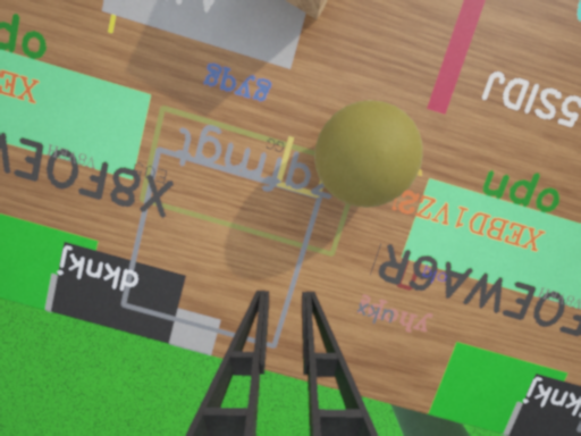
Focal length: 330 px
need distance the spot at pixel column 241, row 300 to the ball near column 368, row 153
9.8 centimetres
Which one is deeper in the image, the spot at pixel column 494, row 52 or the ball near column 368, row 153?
the spot at pixel column 494, row 52
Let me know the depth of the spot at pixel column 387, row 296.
16.9 centimetres
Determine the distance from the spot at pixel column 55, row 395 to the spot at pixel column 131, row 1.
151.4 centimetres
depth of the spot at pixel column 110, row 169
16.0 centimetres
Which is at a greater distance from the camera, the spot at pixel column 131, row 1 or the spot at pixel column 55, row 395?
the spot at pixel column 55, row 395
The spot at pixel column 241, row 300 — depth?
16.9 centimetres
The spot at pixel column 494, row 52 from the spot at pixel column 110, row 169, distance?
18.6 centimetres
